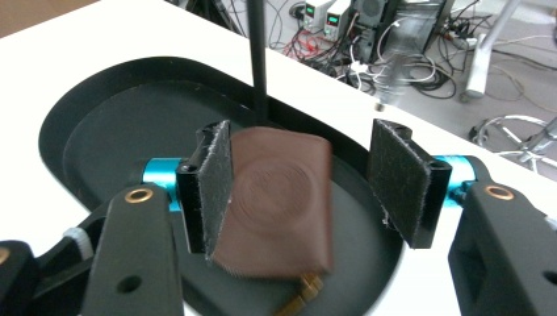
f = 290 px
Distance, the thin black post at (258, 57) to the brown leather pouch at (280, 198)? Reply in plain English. Straight-line distance, the thin black post at (258, 57) to the brown leather pouch at (280, 198): 9.8 cm.
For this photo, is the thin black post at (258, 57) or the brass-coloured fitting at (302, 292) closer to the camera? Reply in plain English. Out of the thin black post at (258, 57) and the brass-coloured fitting at (302, 292), closest to the camera is the brass-coloured fitting.
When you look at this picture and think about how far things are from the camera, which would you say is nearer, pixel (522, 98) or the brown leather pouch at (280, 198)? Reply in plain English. The nearer to the camera, of pixel (522, 98) and the brown leather pouch at (280, 198), is the brown leather pouch at (280, 198).
